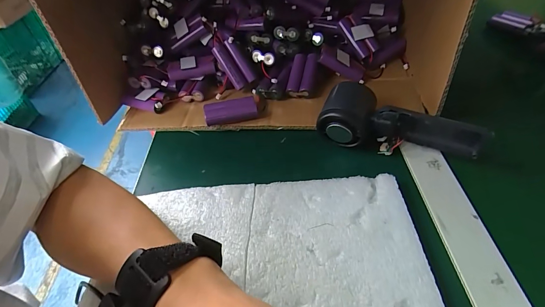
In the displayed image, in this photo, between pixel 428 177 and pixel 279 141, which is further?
pixel 279 141

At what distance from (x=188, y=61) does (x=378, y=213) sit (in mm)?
330

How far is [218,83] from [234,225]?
24.4cm

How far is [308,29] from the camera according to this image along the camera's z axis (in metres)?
0.46

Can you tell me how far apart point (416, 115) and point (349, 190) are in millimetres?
102

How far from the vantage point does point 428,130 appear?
332 mm

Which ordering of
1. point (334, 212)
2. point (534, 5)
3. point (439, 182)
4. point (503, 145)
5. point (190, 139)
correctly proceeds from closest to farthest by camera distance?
point (334, 212), point (439, 182), point (190, 139), point (503, 145), point (534, 5)

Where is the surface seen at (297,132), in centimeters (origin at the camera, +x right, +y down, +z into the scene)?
(3.1, -2.6, 38.9)

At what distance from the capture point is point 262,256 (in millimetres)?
263

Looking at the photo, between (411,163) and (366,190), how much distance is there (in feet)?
0.23

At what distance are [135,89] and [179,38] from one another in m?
0.10

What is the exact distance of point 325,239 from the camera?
0.885ft

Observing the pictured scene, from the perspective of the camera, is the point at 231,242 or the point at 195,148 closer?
the point at 231,242

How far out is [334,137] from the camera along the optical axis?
35.1 centimetres

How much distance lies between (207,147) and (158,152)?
60 millimetres

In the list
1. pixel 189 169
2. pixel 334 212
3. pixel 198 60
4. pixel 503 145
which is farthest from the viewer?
pixel 503 145

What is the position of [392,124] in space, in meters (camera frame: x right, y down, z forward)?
(0.132, -0.032, 0.340)

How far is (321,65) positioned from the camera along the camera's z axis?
17.32 inches

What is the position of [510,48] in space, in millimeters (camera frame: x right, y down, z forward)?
(388, -171, 507)

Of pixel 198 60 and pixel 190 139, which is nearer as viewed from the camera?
pixel 190 139

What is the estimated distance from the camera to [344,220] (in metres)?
0.28

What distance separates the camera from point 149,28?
18.62 inches

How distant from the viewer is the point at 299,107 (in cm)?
41.2
